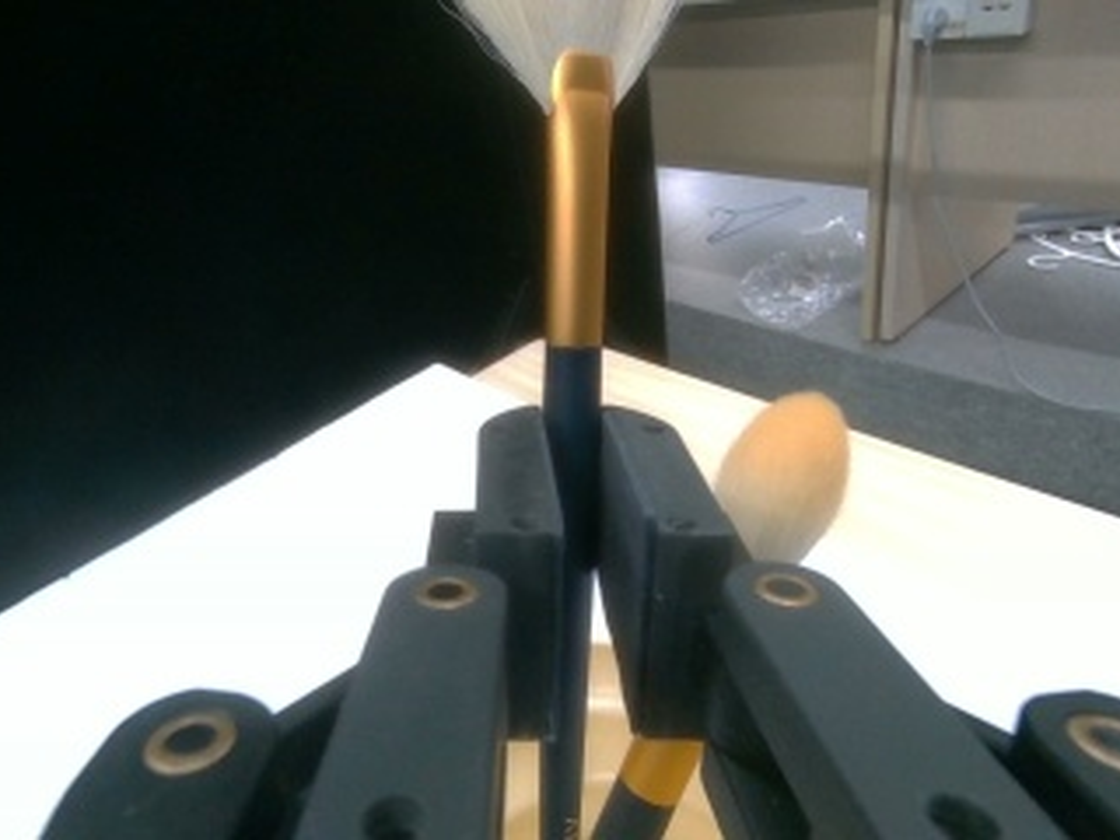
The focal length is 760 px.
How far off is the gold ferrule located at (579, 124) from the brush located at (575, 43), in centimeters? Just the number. 1.0
